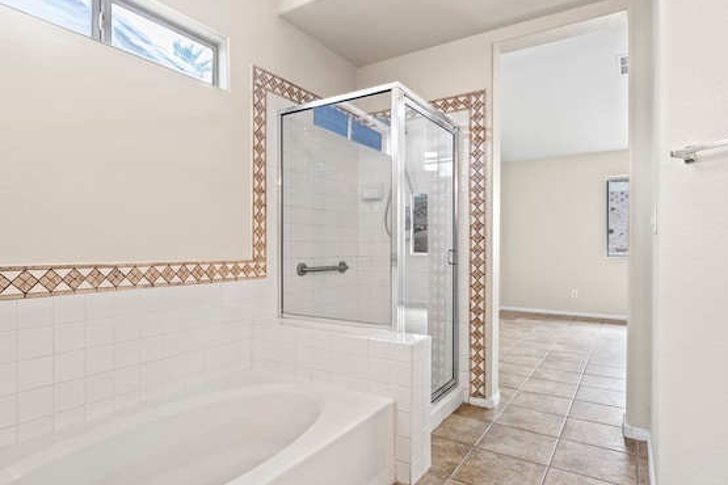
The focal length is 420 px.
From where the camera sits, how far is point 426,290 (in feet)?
8.71

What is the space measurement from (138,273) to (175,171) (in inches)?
20.8

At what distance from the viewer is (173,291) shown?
2041 millimetres

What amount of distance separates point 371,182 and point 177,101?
46.2 inches

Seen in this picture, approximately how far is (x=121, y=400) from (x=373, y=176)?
1764 millimetres

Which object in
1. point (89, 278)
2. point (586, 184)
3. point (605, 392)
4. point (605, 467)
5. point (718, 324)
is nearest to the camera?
point (718, 324)

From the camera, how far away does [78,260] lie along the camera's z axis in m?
1.69

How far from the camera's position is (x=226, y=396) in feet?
6.55

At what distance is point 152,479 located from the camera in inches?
65.8

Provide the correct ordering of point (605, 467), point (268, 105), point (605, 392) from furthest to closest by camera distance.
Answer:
point (605, 392), point (268, 105), point (605, 467)

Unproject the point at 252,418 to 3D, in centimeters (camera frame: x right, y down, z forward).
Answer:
(-54, 86, 203)

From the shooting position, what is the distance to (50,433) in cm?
160

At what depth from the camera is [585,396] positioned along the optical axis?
10.2 ft

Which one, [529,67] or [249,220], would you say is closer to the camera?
[249,220]

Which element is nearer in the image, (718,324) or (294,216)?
(718,324)

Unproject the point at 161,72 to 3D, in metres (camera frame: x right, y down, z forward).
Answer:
(-0.97, -0.82, 1.98)

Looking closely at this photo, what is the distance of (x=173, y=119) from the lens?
2.04m

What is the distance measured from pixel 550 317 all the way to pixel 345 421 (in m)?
5.57

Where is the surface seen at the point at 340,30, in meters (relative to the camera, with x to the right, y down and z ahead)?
(-0.16, -1.44, 2.82)

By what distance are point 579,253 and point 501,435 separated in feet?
15.9

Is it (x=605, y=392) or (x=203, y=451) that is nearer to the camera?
(x=203, y=451)

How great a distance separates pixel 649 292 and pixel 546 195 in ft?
15.4

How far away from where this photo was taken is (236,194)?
2.38 meters
